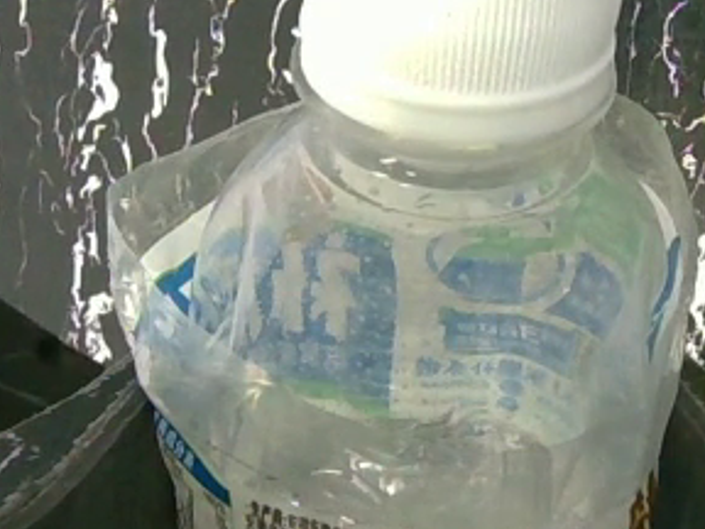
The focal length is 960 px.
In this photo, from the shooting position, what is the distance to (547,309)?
87mm

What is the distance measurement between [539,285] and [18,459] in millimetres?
52

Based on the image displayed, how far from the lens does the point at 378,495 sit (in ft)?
0.281

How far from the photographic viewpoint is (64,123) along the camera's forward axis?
64.9cm

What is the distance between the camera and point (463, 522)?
8.6 centimetres

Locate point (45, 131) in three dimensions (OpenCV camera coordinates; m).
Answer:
(-0.207, -0.091, 0.663)

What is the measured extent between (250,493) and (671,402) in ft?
0.166

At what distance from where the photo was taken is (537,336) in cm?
8.6

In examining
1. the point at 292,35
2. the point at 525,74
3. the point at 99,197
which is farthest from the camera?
the point at 99,197

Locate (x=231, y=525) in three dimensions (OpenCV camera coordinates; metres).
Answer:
(-0.011, 0.025, 0.094)

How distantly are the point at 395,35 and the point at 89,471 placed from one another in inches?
2.01

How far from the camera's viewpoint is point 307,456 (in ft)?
0.283

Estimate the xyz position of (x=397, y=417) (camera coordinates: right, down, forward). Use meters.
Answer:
(0.004, 0.013, 0.084)

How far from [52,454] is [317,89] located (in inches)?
1.74

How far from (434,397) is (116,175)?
1.841 ft

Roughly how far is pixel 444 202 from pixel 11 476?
47mm

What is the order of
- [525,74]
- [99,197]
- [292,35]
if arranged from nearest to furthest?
[525,74] < [292,35] < [99,197]

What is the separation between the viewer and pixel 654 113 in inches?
15.79

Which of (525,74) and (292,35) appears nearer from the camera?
(525,74)

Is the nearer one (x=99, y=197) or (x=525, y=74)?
(x=525, y=74)

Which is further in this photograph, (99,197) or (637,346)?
(99,197)

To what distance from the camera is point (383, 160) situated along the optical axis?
83 mm

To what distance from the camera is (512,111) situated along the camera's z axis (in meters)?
0.078
